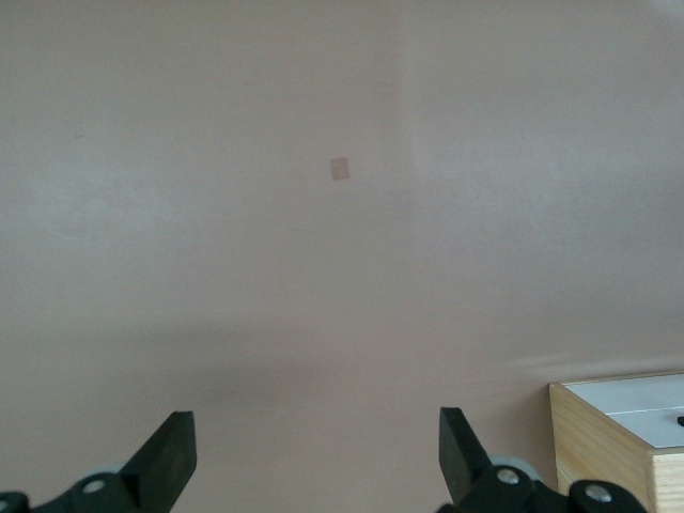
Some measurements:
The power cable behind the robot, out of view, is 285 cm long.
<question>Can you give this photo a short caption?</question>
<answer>Gripper over a mostly bare surface</answer>
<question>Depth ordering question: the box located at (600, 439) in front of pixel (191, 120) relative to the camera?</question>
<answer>yes</answer>
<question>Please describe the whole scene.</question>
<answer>A wide, plain, pale beige-grey surface fills most of the view, with a small square mark near the upper middle. Two dark gripper fingers reach in from the bottom edge. Part of an object with wood-grain sides and a pale top shows in the lower right corner.</answer>
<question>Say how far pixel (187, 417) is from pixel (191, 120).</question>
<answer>~521 mm</answer>
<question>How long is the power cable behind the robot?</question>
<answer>The power cable is 285 cm long.</answer>
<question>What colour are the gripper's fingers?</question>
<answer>Black</answer>
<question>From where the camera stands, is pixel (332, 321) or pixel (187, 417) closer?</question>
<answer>pixel (187, 417)</answer>
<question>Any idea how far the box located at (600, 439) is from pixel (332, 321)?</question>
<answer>~344 mm</answer>
